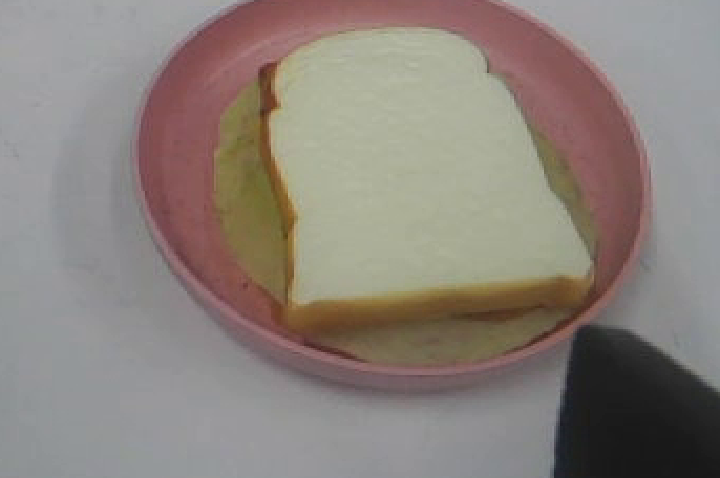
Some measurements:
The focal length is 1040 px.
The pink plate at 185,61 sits 35 cm from the gripper's fingertips.
